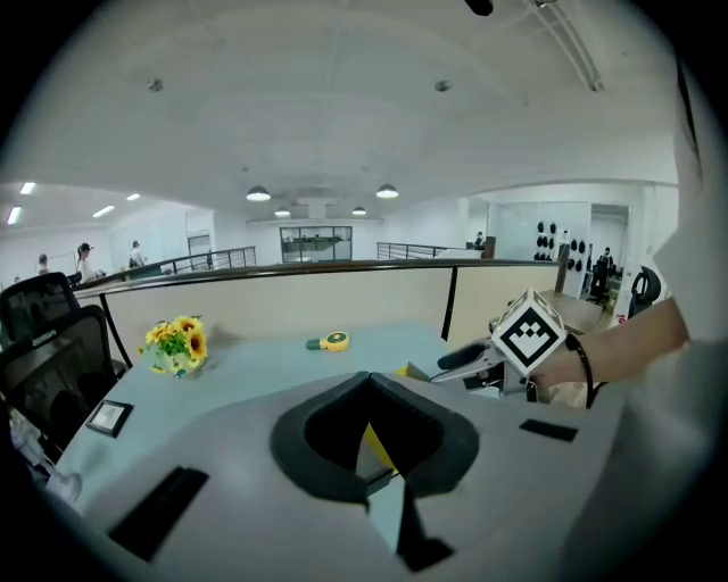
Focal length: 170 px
Operator: Need to know the nearer one: pixel (480, 317) or pixel (314, 346).
Robot: pixel (314, 346)
Operator: Need to know the nearer one: pixel (437, 265) or pixel (334, 298).
Robot: pixel (334, 298)
Operator: Need to know the nearer one: pixel (444, 207) or pixel (255, 341).
Robot: pixel (255, 341)
Operator: Kindly provide the distance between pixel (444, 207) and pixel (334, 298). [centimeters]
Robot: 471.0 cm
Operator: Find the depth of pixel (264, 371). [centimeters]
Robot: 44.0 cm
Operator: how far is pixel (480, 317) from pixel (437, 265) in real life
[centimeters]
Robot: 54.0 cm
